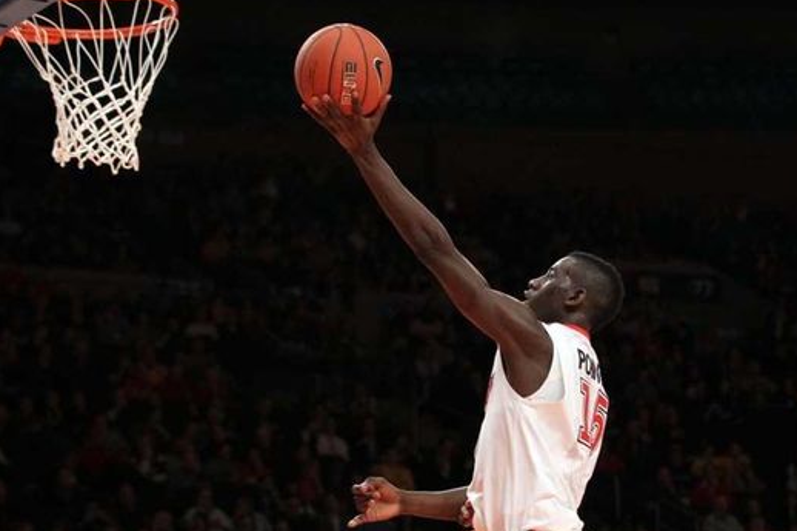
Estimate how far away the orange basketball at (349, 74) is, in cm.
477.7
